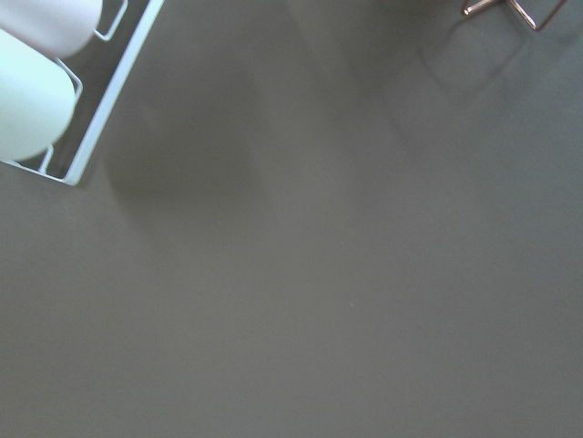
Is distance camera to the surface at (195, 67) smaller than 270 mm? No.
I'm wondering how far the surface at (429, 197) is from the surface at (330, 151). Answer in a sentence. The actual distance between the surface at (330, 151) and the surface at (429, 197) is close to 82 mm.
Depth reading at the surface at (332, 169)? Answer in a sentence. The surface at (332, 169) appears at a camera distance of 328 mm.
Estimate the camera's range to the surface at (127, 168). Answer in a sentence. The z-distance from the camera to the surface at (127, 168) is 354 mm.
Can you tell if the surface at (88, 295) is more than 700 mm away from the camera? No.
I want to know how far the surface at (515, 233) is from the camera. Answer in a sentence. The z-distance from the camera to the surface at (515, 233) is 306 mm.
